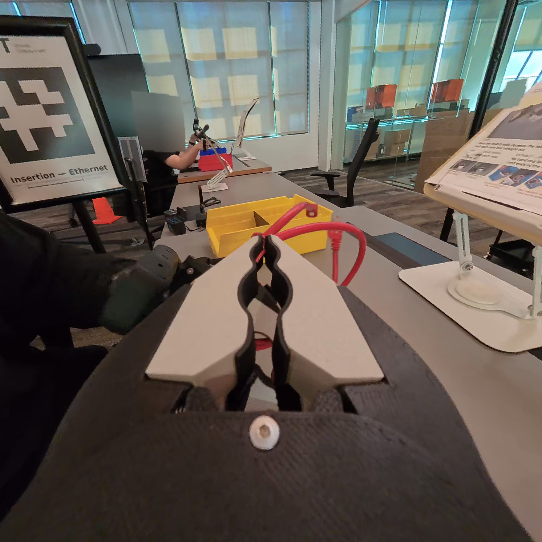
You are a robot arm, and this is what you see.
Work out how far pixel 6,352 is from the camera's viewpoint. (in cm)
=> The scene depth at pixel 6,352 is 31.5cm.
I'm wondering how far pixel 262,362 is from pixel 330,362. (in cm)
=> Measured in 3D, the distance from pixel 330,362 to pixel 262,362 is 31.0cm.
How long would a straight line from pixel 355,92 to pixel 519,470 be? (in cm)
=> A string stretched from pixel 355,92 to pixel 519,470 would measure 597.7cm.
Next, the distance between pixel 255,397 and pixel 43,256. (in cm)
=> The distance from pixel 255,397 to pixel 43,256 is 39.2cm.
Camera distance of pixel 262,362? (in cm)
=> Seen from the camera, pixel 262,362 lies at a depth of 35.8cm.
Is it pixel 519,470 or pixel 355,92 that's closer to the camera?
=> In the depth comparison of pixel 519,470 and pixel 355,92, the closer one is pixel 519,470.
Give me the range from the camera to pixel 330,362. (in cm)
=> From the look of it, pixel 330,362 is 6.9cm from the camera.
